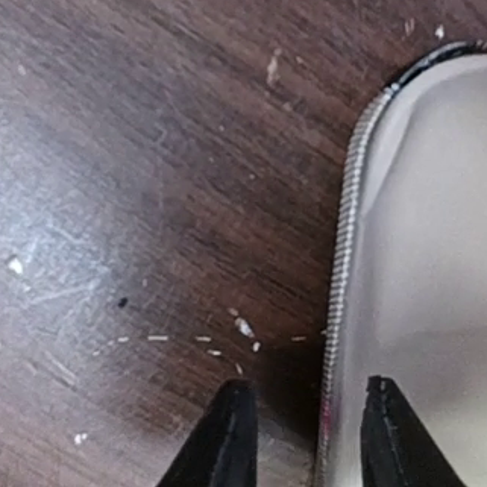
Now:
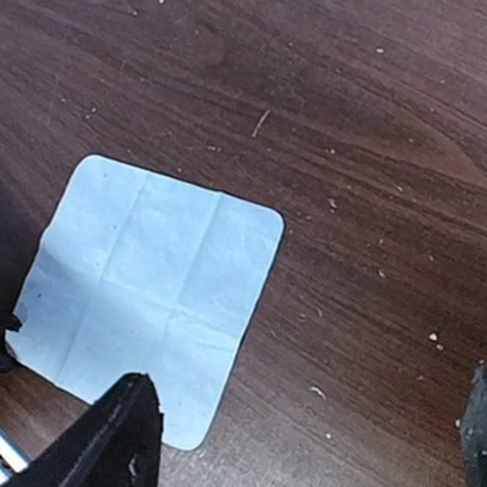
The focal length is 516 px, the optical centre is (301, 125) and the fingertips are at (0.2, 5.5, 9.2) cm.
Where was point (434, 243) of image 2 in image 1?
[39, 34]
